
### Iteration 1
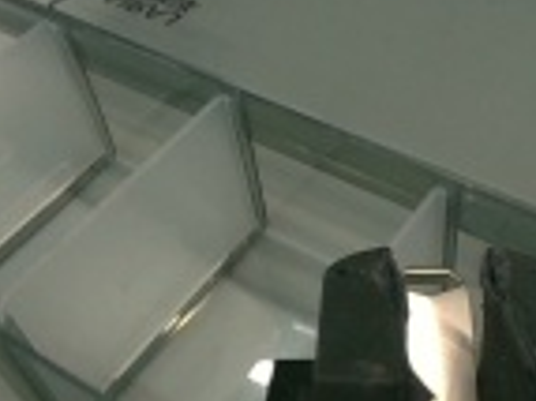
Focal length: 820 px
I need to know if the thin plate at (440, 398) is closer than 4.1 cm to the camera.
no
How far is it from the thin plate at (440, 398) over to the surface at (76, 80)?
13.5 cm

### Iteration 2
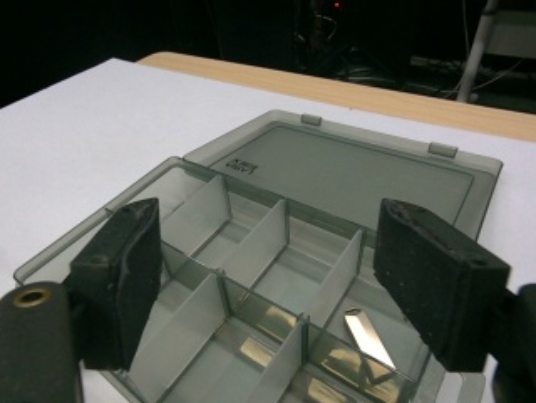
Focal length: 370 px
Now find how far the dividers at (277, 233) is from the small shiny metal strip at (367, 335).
7.5 cm
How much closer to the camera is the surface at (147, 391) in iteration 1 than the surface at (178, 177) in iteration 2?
9.8 cm
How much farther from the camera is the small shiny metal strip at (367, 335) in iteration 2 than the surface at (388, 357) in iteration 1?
11.6 cm
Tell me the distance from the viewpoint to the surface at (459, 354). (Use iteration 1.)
9.3 cm
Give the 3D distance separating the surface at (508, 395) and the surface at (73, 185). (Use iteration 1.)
15.1 cm
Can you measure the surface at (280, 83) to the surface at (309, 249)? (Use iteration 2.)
30.6 cm
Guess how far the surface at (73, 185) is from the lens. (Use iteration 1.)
20.9 cm
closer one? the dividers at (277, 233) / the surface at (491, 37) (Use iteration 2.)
the dividers at (277, 233)
